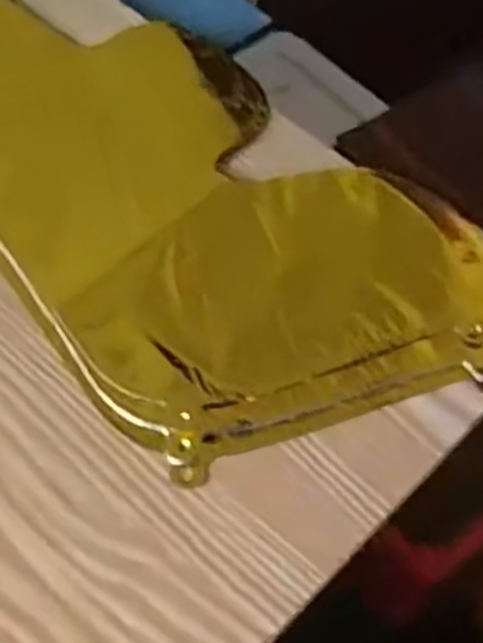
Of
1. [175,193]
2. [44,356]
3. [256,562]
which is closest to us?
[256,562]

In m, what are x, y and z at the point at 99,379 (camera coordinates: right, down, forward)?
(-0.066, 0.027, 0.395)

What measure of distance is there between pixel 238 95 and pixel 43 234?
157 millimetres

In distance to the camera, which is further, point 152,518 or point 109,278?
point 109,278

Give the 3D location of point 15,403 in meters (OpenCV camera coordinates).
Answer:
(-0.103, 0.038, 0.387)

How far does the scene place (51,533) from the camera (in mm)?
356

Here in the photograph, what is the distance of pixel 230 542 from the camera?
361mm

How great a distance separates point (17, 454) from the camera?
374mm

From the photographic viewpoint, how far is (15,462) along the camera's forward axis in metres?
0.372

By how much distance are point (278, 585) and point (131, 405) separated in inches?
4.03

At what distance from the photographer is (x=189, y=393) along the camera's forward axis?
0.391 metres

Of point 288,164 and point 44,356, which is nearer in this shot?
point 44,356

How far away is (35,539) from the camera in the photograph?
1.160 feet

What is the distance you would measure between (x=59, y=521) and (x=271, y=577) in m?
0.092

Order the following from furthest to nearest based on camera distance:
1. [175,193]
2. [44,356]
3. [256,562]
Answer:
1. [175,193]
2. [44,356]
3. [256,562]

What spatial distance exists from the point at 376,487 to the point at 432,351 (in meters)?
0.080

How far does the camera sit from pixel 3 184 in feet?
1.476

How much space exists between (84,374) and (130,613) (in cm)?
11.3

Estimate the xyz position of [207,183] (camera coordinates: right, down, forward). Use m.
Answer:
(-0.019, -0.075, 0.470)

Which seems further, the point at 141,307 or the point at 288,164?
the point at 288,164

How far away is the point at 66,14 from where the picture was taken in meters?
0.555

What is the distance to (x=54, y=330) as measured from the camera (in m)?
0.408

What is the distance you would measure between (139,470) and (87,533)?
0.036m
